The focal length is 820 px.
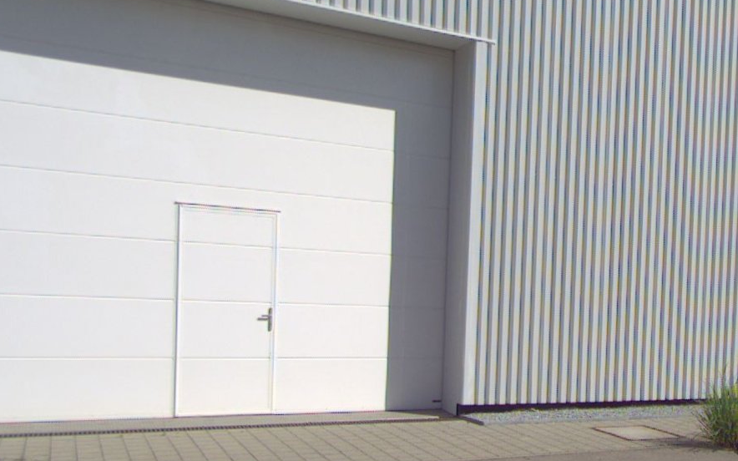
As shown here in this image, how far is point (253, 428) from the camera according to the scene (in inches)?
344

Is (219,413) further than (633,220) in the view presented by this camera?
No

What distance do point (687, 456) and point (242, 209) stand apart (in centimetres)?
550

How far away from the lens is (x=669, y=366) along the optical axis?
1093 centimetres

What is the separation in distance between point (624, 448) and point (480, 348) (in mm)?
2528

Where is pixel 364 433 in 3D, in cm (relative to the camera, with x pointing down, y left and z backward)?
(197, 5, -832)

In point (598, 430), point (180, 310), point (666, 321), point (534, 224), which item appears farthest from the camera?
point (666, 321)

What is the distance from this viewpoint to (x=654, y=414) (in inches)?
388

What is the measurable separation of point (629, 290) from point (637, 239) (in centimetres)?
66

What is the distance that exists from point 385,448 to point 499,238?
131 inches

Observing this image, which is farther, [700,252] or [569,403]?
[700,252]

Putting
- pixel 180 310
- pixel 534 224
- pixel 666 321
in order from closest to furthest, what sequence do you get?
pixel 180 310 < pixel 534 224 < pixel 666 321

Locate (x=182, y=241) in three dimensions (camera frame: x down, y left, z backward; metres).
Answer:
(0.14, 1.97, -9.49)

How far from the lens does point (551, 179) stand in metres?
10.4

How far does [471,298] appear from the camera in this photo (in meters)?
9.90

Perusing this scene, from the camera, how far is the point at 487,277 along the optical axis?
10.0 m

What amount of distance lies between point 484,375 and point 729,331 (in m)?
4.07

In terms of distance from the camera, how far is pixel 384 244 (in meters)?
10.3

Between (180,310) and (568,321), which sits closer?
(180,310)

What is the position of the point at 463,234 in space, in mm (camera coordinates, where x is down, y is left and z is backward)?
(30, -1138, -9895)

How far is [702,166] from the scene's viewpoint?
36.7 feet

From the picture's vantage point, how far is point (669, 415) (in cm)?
987

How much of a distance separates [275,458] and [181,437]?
1321 mm
